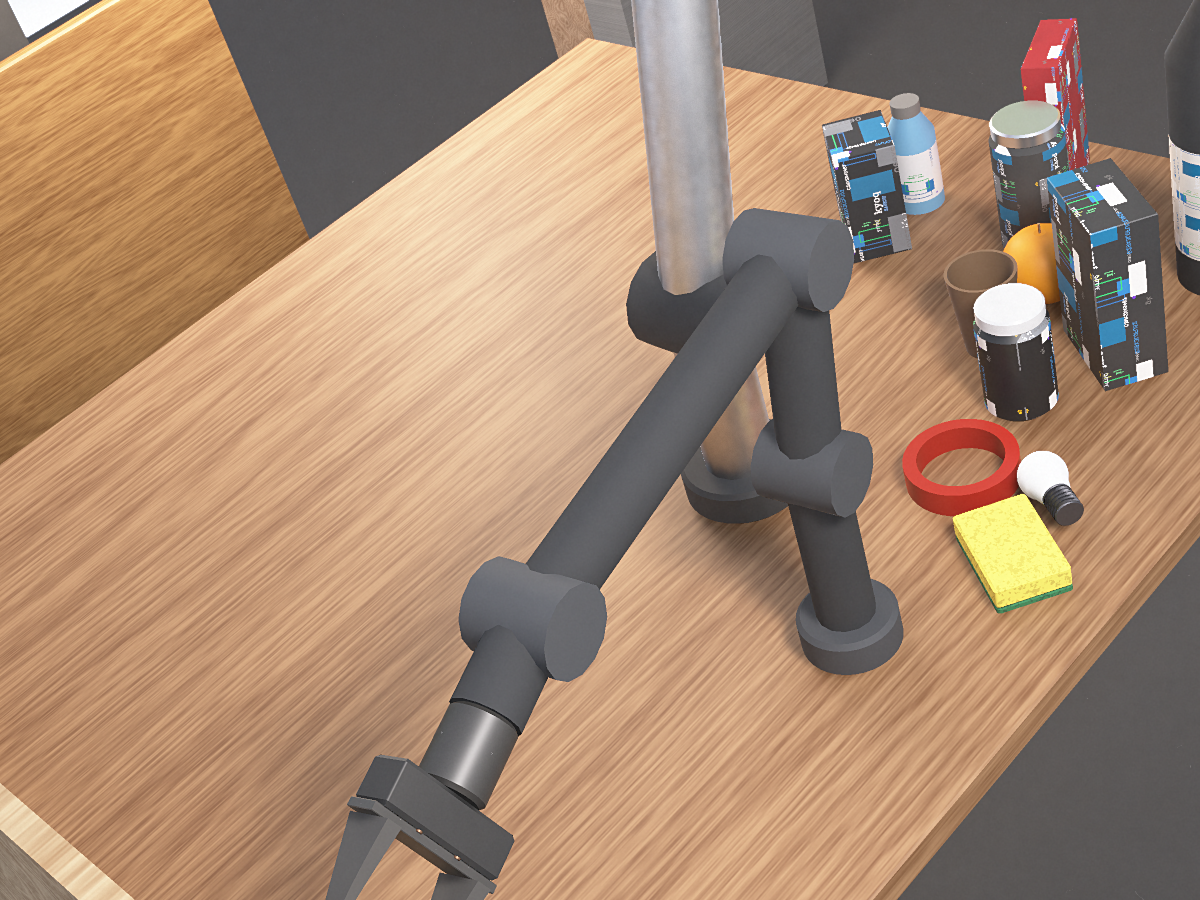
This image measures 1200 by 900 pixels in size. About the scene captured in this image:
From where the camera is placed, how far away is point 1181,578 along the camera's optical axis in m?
2.635

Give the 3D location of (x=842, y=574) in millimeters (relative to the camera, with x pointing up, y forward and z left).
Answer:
(-95, 1340, -185)

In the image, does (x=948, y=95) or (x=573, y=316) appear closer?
(x=573, y=316)

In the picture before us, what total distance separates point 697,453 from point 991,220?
454mm

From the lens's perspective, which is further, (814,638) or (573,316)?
(573,316)

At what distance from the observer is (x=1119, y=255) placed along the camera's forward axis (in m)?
1.481

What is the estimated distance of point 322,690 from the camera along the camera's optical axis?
60.24 inches

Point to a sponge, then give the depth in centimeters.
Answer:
[1012,553], 140.8 centimeters

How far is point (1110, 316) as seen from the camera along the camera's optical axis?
4.979 ft

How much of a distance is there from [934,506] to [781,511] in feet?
0.449

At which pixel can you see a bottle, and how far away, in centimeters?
(916,155), 180.8 centimeters

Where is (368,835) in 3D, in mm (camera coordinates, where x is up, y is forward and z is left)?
(-217, 988, 130)

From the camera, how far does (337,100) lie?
15.182 feet

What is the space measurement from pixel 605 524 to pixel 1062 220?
0.642 m

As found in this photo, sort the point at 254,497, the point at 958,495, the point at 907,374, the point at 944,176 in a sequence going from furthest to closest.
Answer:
the point at 944,176
the point at 254,497
the point at 907,374
the point at 958,495

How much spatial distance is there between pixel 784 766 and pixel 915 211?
0.738m

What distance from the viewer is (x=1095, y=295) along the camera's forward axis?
1503mm

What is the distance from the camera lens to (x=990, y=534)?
1.431 metres

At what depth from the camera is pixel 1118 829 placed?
2.331 meters
